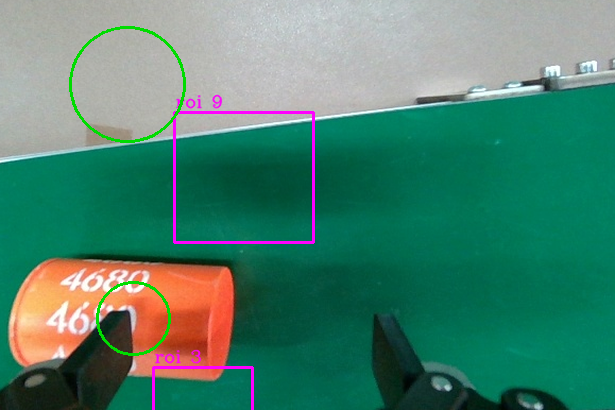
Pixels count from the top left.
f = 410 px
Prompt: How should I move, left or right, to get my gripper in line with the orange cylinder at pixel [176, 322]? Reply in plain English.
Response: To reach the orange cylinder at pixel [176, 322], the hand has to go left.

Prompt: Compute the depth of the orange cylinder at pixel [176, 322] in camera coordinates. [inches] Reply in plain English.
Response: In this image, the depth of the orange cylinder at pixel [176, 322] is roughly 6.3 inches.

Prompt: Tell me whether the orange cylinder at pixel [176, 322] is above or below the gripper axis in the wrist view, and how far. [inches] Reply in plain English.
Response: In the eye-in-hand camera, the up/down gap between the gripper's aim and the orange cylinder at pixel [176, 322] is 0.1 inches up.

